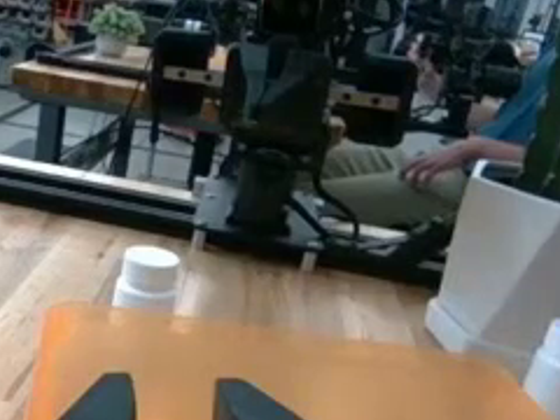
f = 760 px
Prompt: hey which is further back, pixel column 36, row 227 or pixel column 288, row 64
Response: pixel column 36, row 227

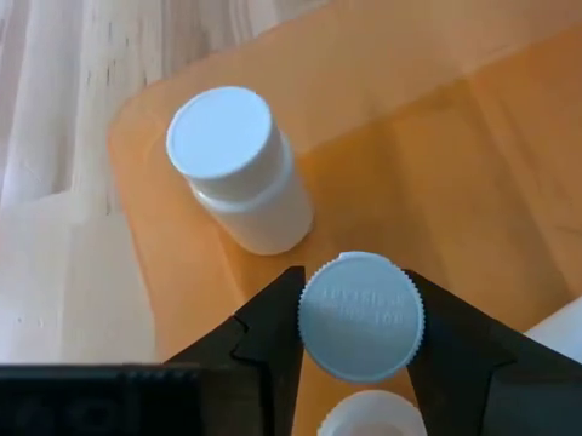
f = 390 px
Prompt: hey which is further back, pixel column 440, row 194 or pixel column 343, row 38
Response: pixel column 343, row 38

